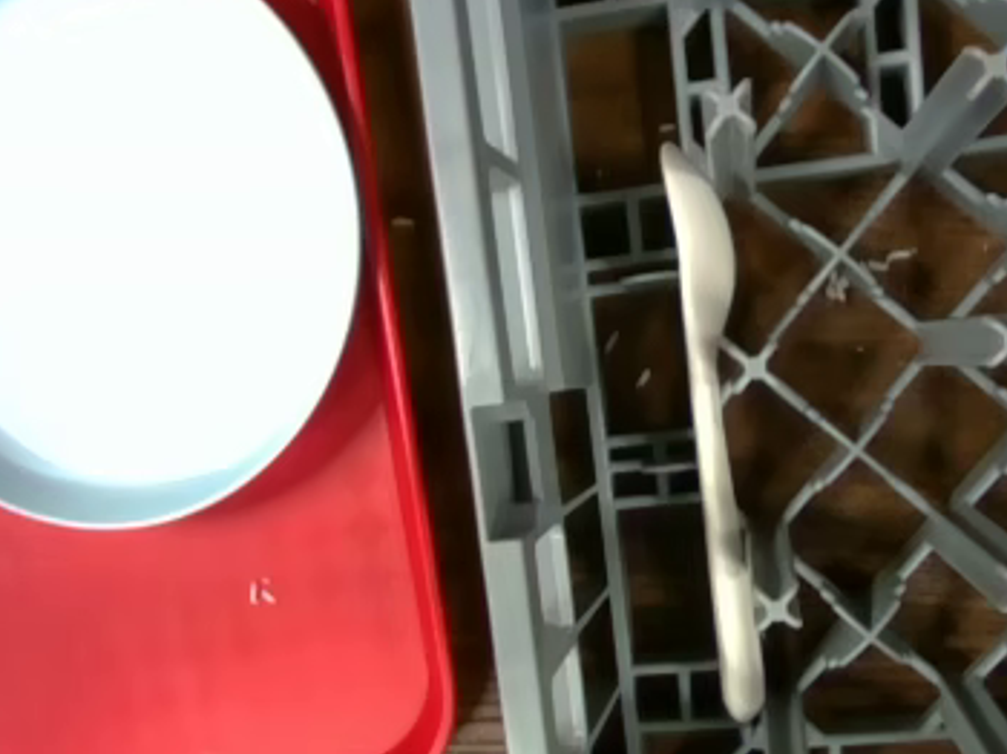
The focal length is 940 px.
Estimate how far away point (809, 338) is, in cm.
27.6
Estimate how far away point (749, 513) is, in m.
0.28
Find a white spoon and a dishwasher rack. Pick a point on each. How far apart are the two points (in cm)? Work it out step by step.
White spoon: at (712, 421), depth ≈ 23.8 cm
Dishwasher rack: at (559, 680), depth ≈ 21.8 cm
Difference across the image ≈ 7.2 cm
Depth difference = 23.8 − 21.8 = 2.0 cm
Straight-line distance = √(difference across the image² + depth difference²) = √(7.2² + 2.0²) = 7.5 cm
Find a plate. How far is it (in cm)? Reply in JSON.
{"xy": [102, 237], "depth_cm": 30.6}
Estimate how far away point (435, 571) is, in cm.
29.2
